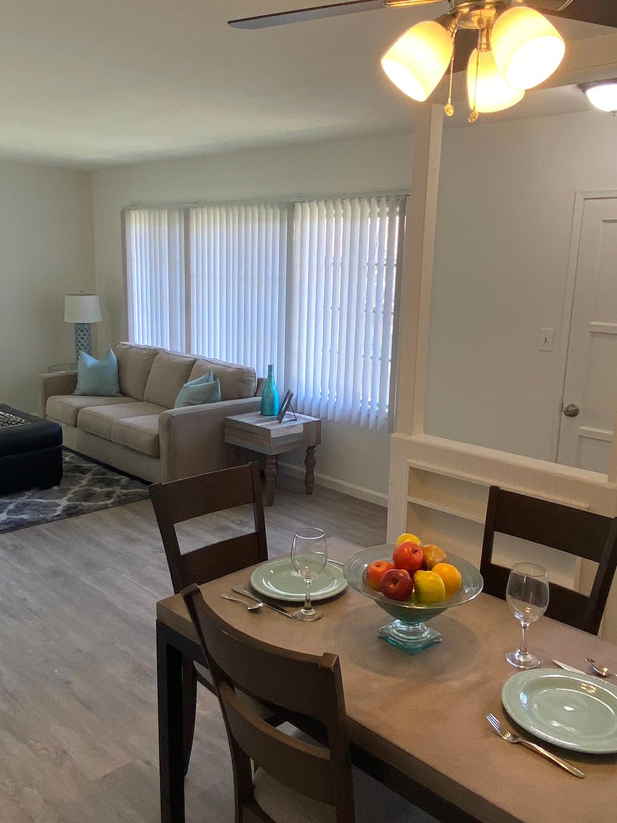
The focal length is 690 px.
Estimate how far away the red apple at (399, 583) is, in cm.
156.3
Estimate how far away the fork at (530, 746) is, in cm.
131.9
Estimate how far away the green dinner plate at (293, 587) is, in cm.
194.2
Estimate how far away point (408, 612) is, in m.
1.651
